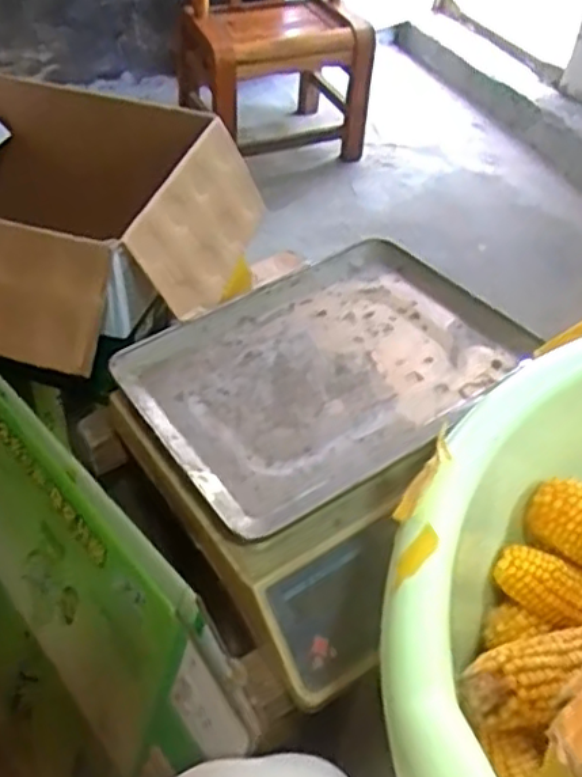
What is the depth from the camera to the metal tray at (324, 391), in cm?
67.5
